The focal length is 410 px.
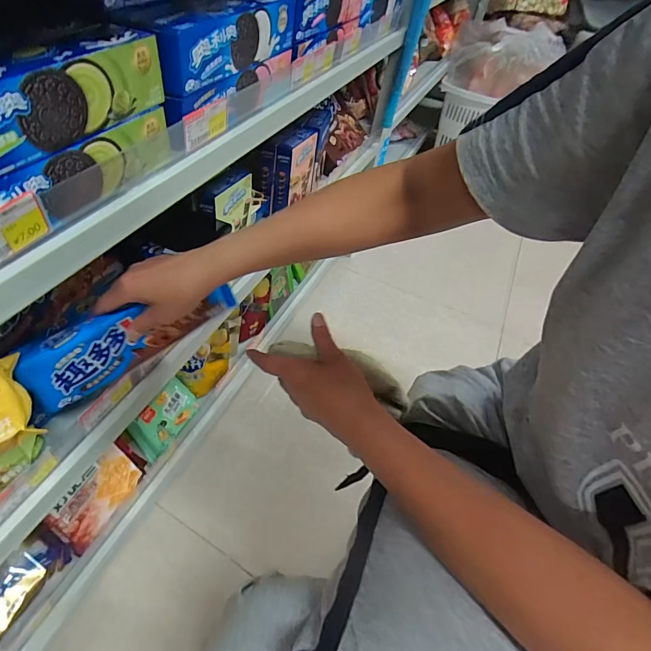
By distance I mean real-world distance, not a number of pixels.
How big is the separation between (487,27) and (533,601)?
1.691 meters

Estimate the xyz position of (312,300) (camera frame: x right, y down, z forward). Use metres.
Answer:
(-0.044, -0.074, 1.098)

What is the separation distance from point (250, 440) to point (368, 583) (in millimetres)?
635

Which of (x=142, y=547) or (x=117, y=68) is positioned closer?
(x=117, y=68)

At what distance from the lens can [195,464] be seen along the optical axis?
2.719 feet

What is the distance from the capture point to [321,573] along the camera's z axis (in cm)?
77.4

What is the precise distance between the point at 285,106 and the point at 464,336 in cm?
83.9

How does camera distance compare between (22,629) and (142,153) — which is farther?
(22,629)

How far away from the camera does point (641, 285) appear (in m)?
0.241

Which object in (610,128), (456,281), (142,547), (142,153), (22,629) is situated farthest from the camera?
(456,281)

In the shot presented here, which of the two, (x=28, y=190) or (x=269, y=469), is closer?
(x=28, y=190)

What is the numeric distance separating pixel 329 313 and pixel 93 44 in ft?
2.957

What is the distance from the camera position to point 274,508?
0.830 metres

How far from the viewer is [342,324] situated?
113.5 cm

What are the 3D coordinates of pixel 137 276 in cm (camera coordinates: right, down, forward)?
(-17.7, -4.6, 35.6)

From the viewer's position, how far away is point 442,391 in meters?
0.436

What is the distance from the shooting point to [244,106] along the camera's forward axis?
42.9 centimetres

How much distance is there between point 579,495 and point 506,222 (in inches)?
7.38

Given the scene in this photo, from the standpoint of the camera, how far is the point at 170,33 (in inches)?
11.61

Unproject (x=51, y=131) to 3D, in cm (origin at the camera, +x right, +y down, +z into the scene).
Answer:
(-18.8, -13.3, 24.0)

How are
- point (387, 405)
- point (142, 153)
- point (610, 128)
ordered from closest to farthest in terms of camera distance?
point (610, 128) < point (142, 153) < point (387, 405)

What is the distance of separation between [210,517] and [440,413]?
0.555 metres

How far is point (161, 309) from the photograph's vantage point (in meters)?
0.361
